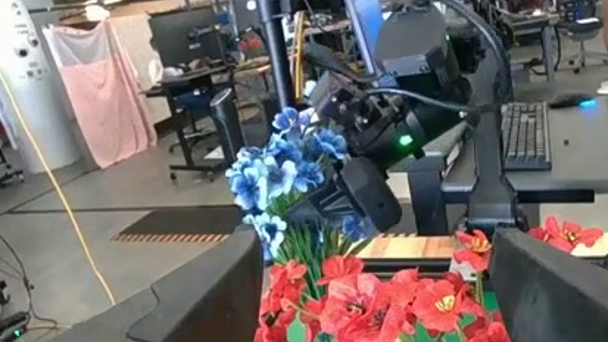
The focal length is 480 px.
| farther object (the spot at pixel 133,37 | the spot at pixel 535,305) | The spot at pixel 133,37 |
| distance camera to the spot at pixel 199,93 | 13.8 ft |
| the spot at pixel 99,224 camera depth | 13.0 ft |
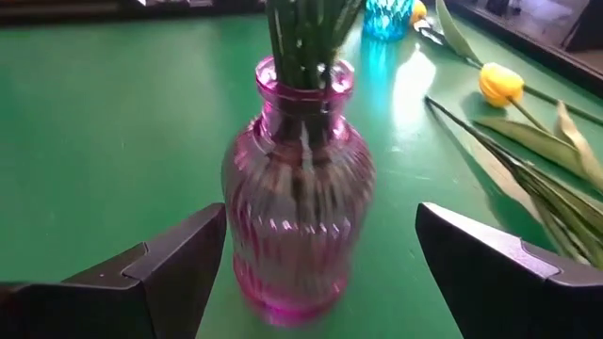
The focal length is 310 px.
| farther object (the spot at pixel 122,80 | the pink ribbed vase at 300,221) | The spot at pixel 122,80 |
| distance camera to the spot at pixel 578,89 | 1.2 ft |
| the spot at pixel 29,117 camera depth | 0.9 ft |
